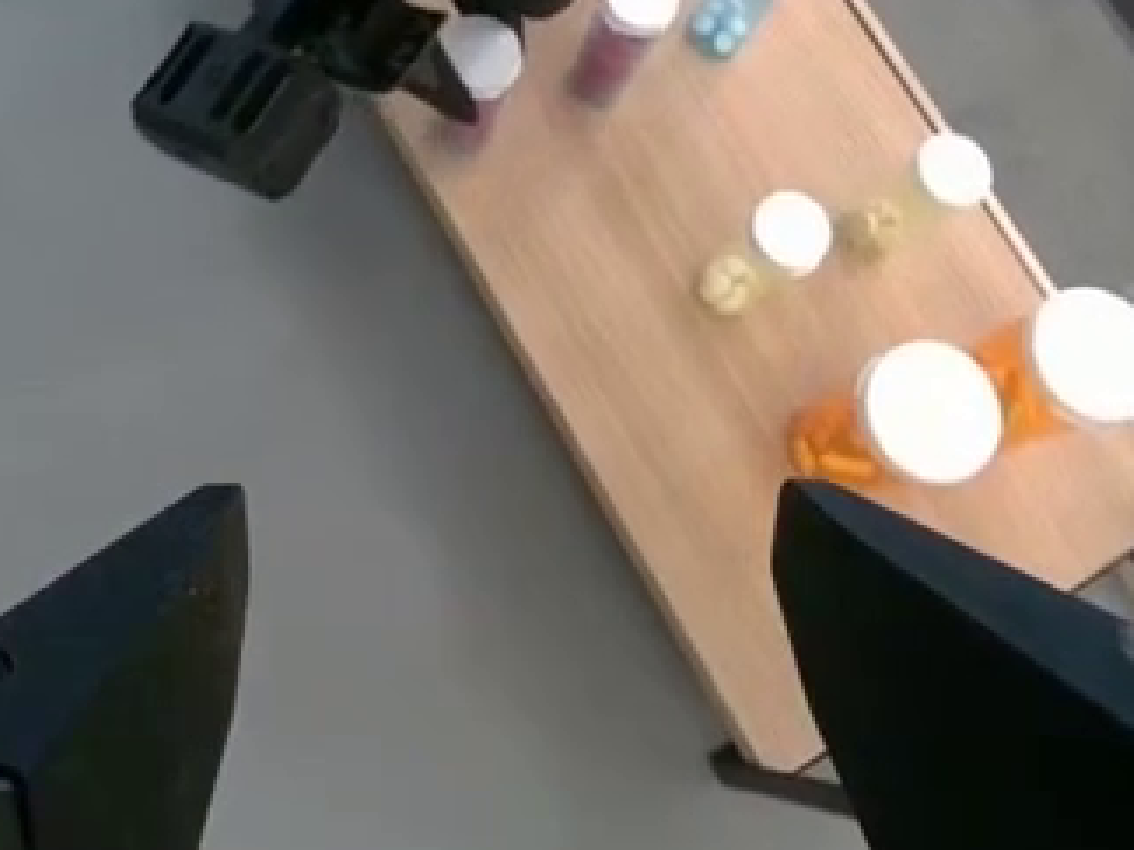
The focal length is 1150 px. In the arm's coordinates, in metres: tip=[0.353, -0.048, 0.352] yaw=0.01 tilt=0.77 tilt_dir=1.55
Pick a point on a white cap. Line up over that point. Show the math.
White cap: at (1093, 344)
Where the gripper would land: (435, 767)
Gap right in the picture ≈ 0.209 m
Gap up in the picture ≈ 0.121 m
Picture right, in the arm's axes = (cos(yaw), sin(yaw)) = (cos(0.01), sin(0.01)) = (1.000, 0.010)
Picture up, in the arm's axes = (-sin(yaw), cos(yaw)) = (-0.010, 1.000)
Move = gap right × picture right + gap up × picture up = 0.209 × (1.000, 0.010) + 0.121 × (-0.010, 1.000) = (0.208, 0.123) m
Goal = tip + move = (0.353, -0.048) + (0.208, 0.123) = (0.561, 0.075) m
Distance to move = √(0.208² + 0.123²) = 0.242 m
Lined up before moving (within 0.02 m)? 0.242 ≥ 0.02, so no
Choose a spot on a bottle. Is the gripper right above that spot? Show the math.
Bottle: at (908, 428)
Where the gripper would land: (435, 767)
Gap right in the picture ≈ 0.142 m
Gap up in the picture ≈ 0.091 m
Picture right, in the arm's axes = (cos(yaw), sin(yaw)) = (cos(0.01), sin(0.01)) = (1.000, 0.010)
Picture up, in the arm's axes = (-sin(yaw), cos(yaw)) = (-0.010, 1.000)
Move = gap right × picture right + gap up × picture up = 0.142 × (1.000, 0.010) + 0.091 × (-0.010, 1.000) = (0.141, 0.092) m
Goal = tip + move = (0.353, -0.048) + (0.141, 0.092) = (0.494, 0.044) m
Distance to move = √(0.141² + 0.092²) = 0.168 m
Lined up (within 0.02 m)? 0.168 ≥ 0.02, so no
